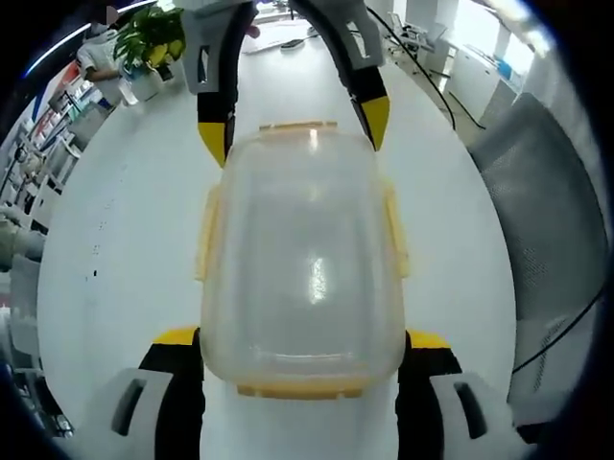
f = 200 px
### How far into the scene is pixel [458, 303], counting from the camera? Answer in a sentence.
From the lens, pixel [458, 303] is about 150 millimeters away.

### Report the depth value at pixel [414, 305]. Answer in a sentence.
The z-distance from the camera to pixel [414, 305] is 155 millimeters.

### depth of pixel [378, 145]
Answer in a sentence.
The camera sees pixel [378, 145] at a depth of 137 millimeters.

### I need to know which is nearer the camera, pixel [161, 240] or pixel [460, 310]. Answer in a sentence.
For pixel [161, 240] versus pixel [460, 310], closer to the camera is pixel [460, 310].

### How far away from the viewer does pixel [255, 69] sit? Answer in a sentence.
Pixel [255, 69] lies at roughly 360 millimeters from the camera.

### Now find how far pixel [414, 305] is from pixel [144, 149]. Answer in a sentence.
Measured in 3D, the distance from pixel [144, 149] to pixel [414, 305] is 493 millimeters.

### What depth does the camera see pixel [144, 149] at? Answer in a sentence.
The estimated depth of pixel [144, 149] from the camera is 279 millimeters.

